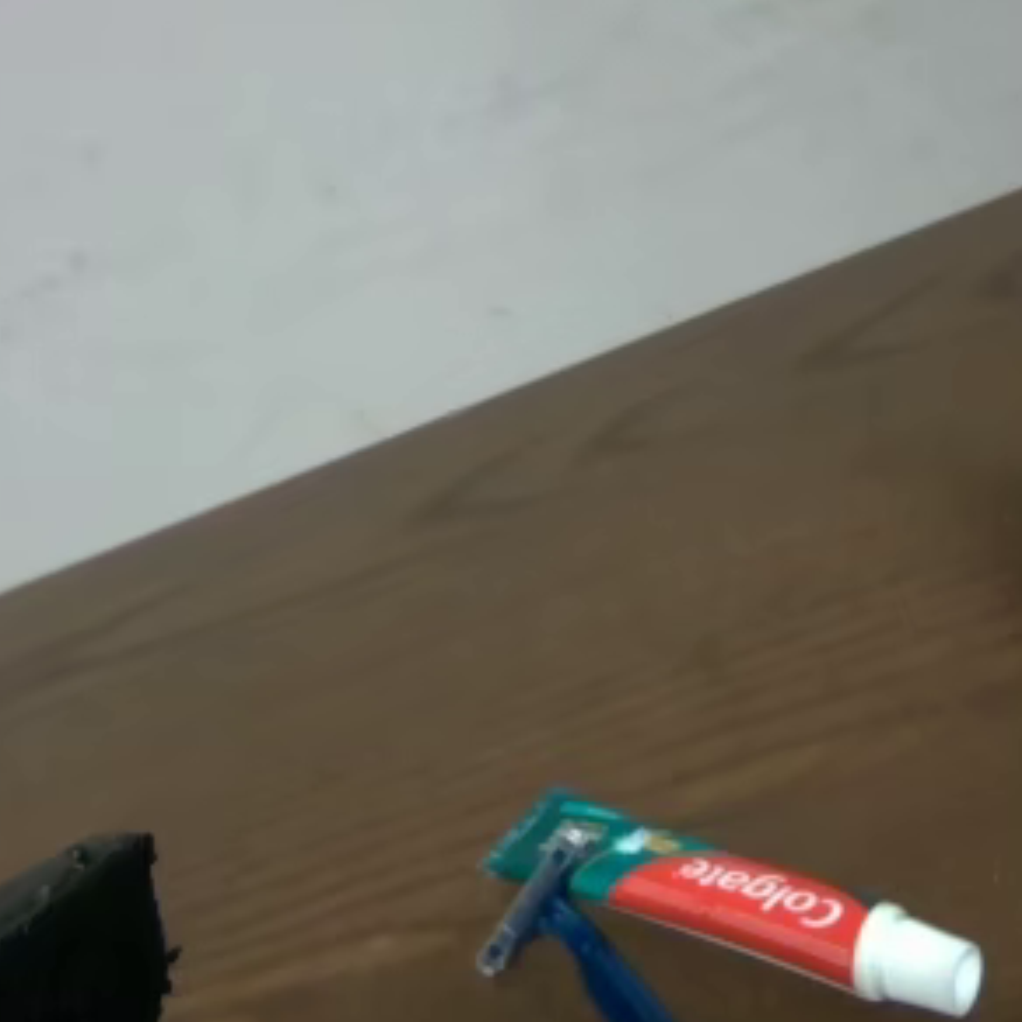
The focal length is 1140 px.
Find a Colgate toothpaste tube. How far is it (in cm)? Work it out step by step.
Position in the image: (652, 876)
Endpoints: (727, 942), (754, 862)
Size in pixels = √((754 - 727)² + (942 - 862)²) = 84 px
Real size ≈ 2.0 cm
Distance from the camera = focal length × real size / size in pixels = 1140 × 2.0 / 84 = 27.1 cm
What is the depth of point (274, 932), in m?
0.341
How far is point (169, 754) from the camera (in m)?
0.435
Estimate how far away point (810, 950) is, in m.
0.262
